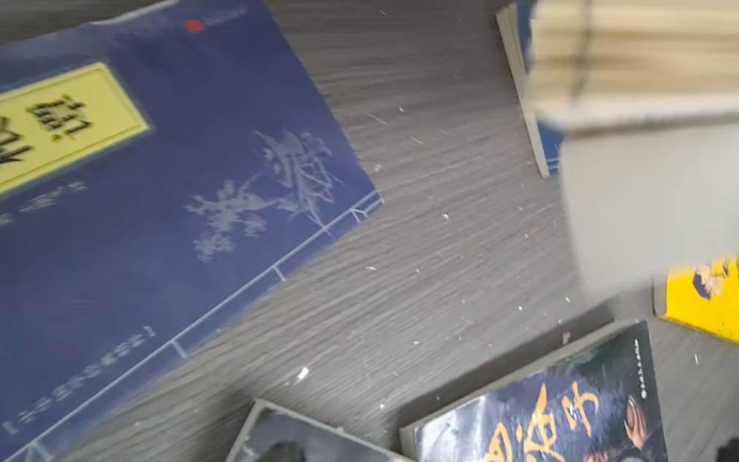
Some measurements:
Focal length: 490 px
Find the depth of the point at (x=402, y=410). Approximately 28.7 cm
I'm wondering how far the point at (x=431, y=252) is from the point at (x=458, y=34). Approximately 15.7 cm
Is the point at (x=6, y=25) less than 60 cm out from the lens? Yes
How far away does the point at (x=458, y=34) sit from the point where this was shot? Approximately 35.3 cm
Estimate the distance between the camera and the point at (x=582, y=307). Approximately 36.2 cm
So how far away from us is the point at (x=404, y=392) in this picture? Approximately 28.9 cm
Range to the point at (x=431, y=252)? Approximately 31.2 cm
How distant is the point at (x=582, y=307) from the point at (x=404, y=392)? Approximately 16.5 cm
